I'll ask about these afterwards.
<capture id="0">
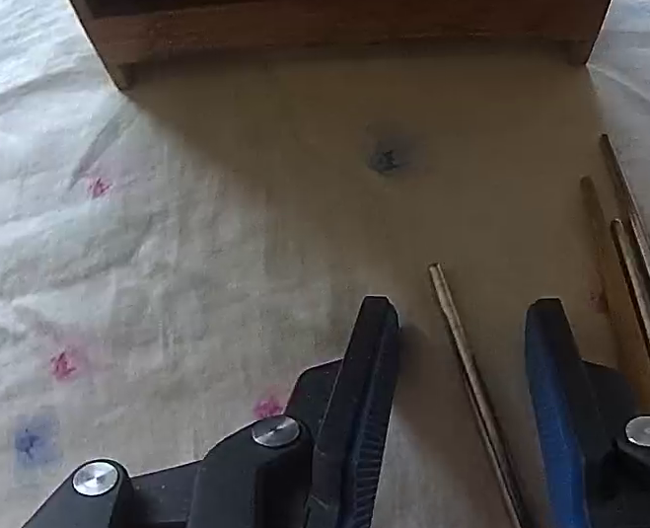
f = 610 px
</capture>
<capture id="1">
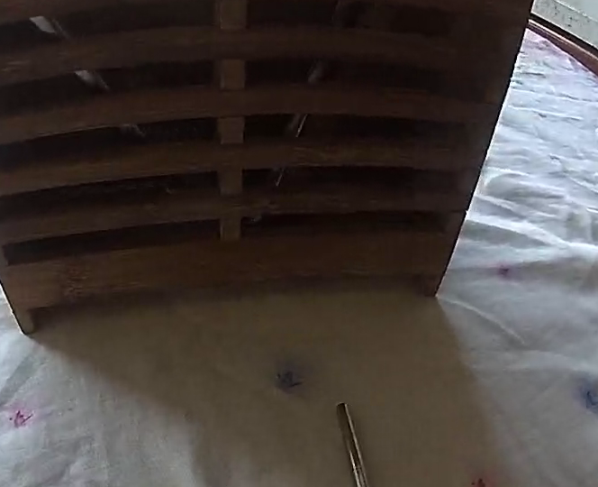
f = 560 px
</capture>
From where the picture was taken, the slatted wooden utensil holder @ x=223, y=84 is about 13 cm away.
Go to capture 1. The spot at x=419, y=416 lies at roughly 15 cm from the camera.
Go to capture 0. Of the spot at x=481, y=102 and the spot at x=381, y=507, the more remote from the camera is the spot at x=481, y=102.
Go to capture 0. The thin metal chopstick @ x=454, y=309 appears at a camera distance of 13 cm.
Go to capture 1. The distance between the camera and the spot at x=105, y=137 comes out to 13 cm.
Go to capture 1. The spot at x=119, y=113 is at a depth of 12 cm.
